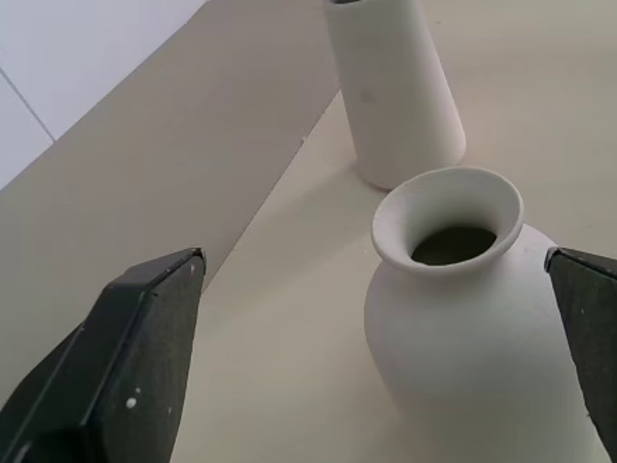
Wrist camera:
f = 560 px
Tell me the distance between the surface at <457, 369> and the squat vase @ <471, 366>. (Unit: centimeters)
0.4 cm.
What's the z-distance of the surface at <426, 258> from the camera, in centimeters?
18.9 cm.
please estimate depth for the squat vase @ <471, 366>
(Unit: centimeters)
16.4 cm.
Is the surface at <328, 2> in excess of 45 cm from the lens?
No.
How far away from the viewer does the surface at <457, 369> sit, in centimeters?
16.6 cm.
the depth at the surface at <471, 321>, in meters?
0.161 m.
